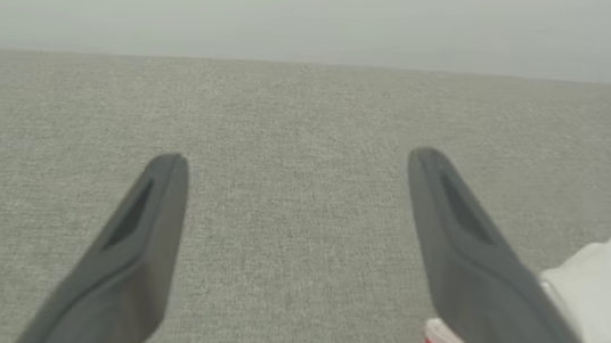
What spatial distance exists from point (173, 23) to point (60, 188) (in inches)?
13.97

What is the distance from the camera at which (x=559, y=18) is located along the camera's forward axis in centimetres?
63.5

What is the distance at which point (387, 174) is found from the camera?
32.5 cm

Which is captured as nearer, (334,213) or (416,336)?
(416,336)

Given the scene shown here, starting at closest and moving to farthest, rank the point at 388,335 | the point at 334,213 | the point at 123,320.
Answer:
the point at 123,320 → the point at 388,335 → the point at 334,213

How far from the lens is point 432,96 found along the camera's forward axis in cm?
41.8

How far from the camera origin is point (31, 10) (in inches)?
23.06

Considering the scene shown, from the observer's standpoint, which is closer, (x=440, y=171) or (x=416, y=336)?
(x=440, y=171)

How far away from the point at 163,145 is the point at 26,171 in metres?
0.073

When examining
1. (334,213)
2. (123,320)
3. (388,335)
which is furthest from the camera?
(334,213)

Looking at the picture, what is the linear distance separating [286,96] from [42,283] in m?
0.208

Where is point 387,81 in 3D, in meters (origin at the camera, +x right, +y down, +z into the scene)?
(0.065, -0.072, 0.440)

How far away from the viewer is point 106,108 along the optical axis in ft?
1.193

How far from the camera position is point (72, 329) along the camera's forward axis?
0.235 feet

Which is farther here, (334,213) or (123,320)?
(334,213)

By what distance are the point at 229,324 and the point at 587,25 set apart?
0.596 meters

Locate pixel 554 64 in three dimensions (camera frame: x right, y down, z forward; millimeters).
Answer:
(308, -133, 671)

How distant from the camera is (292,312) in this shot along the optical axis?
0.803 ft

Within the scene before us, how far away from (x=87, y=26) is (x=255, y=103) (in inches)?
12.33

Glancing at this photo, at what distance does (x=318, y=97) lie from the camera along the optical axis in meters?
0.403

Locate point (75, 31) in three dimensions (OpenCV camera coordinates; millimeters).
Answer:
(-250, -153, 602)

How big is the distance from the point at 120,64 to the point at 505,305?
0.423 meters

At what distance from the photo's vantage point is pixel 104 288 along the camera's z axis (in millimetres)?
77
